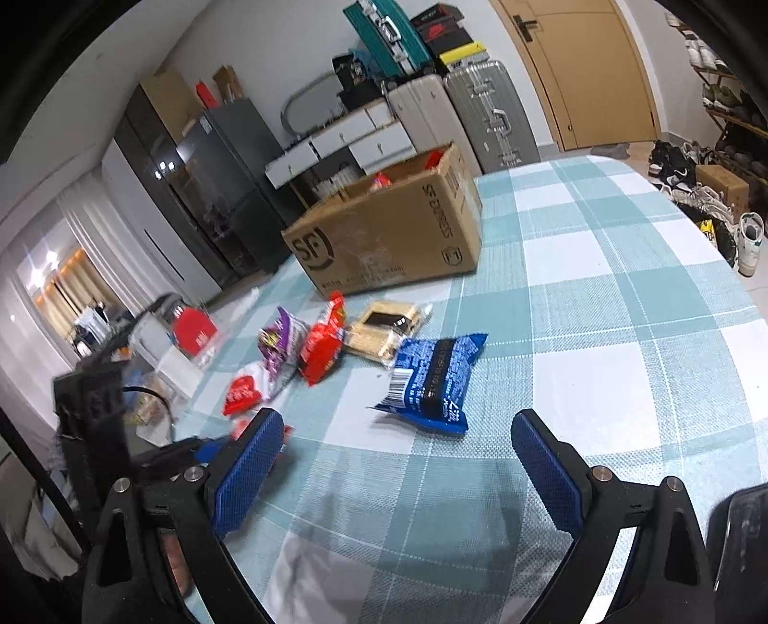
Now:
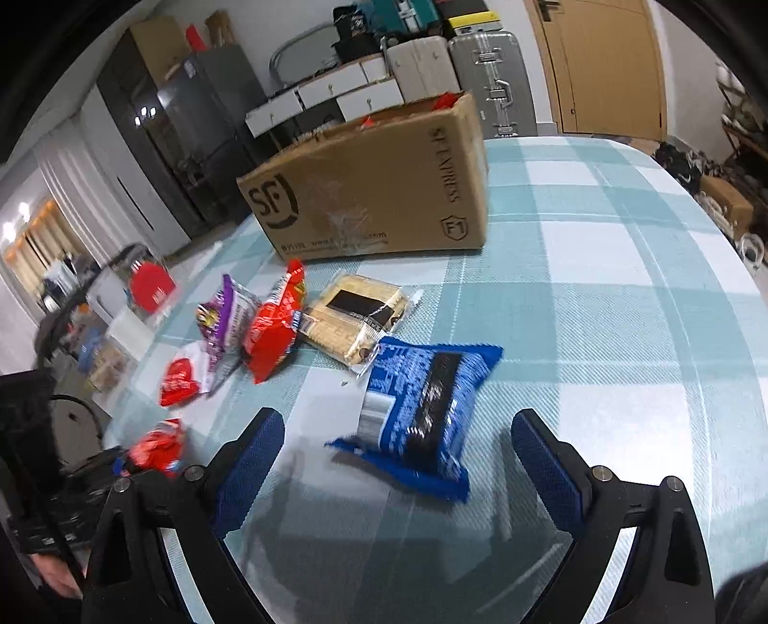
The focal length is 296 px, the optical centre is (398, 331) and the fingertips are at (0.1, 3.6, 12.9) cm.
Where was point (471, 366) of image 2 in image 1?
[462, 345]
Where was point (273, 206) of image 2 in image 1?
[313, 252]
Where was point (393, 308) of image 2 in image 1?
[411, 319]
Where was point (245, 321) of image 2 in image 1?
[300, 339]
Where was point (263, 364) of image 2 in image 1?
[316, 370]
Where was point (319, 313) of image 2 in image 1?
[358, 329]
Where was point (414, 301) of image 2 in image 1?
[426, 313]
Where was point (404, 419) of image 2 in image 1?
[419, 381]
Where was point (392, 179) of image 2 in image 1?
[402, 226]
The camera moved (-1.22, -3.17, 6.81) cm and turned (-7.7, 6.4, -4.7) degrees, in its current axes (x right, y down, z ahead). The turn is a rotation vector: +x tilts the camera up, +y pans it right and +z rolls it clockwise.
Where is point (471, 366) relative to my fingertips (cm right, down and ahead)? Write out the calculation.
Match in image 1: (462, 345)
Lens distortion: small
Without the rotation = (462, 345) rotated by (7.7, -6.4, 4.7) degrees = (428, 309)
Parallax in y = 309 - 366 = -57 px
Pixels from centre = 309 - 331 = -22 px
Depth = (focal length * move down - pixels from centre * move ahead) / parallax = (296 * (-3.17) - (-22) * 6.81) / (-57) = (-938.32 - (-149.82)) / (-57) = -788.5 / (-57) = 13.8 cm
Right of the camera = (x - centre x) * depth / focal length = (471 - 398) * 13.8 / 296 = 3.4 cm
Down from the camera = (y - centre y) * depth / focal length = (366 - 331) * 13.8 / 296 = 1.6 cm
Offset = (right, down, depth) - fingertips = (3.4, 1.6, 13.8) - (0.1, 3.6, 12.9) = (3.3, -2.0, 0.9) cm
Would closing now pinch that exact spot? maybe
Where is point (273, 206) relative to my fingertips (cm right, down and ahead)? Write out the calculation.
Match in image 1: (313, 252)
Lens distortion: too large to triangulate
Depth by eye ~ 24.5 cm
Right of the camera ~ -11.9 cm
Down from the camera ~ -11.9 cm
Offset = (right, down, depth) - fingertips = (-11.9, -11.9, 24.5) - (0.1, 3.6, 12.9) = (-12.0, -15.5, 11.6) cm
Would closing now pinch that exact spot? no
